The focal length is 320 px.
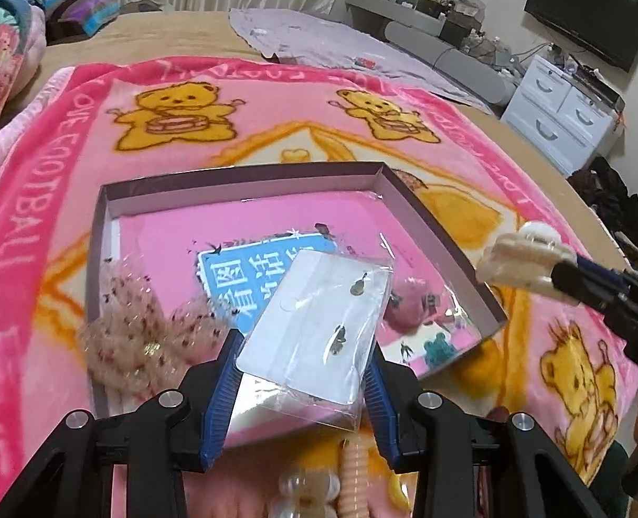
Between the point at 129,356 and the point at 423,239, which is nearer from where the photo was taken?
the point at 129,356

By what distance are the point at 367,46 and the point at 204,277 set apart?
1194mm

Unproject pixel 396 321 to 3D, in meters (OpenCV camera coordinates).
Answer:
(0.064, 0.052, 0.260)

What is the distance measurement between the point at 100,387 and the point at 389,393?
6.13 inches

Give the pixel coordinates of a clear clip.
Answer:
[305,509]

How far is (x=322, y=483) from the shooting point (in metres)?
0.14

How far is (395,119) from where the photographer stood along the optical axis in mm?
572

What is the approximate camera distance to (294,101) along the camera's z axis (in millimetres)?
507

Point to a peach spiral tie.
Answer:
[354, 494]

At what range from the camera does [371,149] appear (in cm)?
45.7

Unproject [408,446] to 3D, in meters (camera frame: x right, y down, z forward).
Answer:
(0.022, 0.044, 0.064)

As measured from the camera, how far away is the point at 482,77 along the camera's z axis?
1484 mm

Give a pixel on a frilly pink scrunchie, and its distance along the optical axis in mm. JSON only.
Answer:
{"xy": [137, 342], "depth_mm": 165}

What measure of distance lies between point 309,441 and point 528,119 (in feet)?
5.93

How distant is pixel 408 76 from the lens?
0.81 m

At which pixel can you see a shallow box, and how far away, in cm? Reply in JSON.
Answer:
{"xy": [247, 174], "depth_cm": 29.9}

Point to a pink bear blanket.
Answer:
[11,242]

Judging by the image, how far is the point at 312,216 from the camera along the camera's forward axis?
1.051ft

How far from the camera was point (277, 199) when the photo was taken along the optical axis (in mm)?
324

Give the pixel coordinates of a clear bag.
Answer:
(315, 326)

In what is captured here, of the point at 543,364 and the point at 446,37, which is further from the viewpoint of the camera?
the point at 446,37

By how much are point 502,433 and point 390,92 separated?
0.77m

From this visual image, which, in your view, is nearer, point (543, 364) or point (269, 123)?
point (543, 364)
